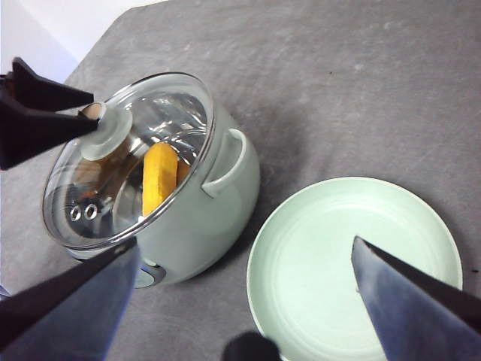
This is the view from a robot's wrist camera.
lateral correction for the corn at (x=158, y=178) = left
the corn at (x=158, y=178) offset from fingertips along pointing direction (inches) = 11.0
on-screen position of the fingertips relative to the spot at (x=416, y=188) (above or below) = below
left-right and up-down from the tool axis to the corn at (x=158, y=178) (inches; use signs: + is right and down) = [-4.3, 3.1]
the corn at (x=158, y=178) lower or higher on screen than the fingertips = higher
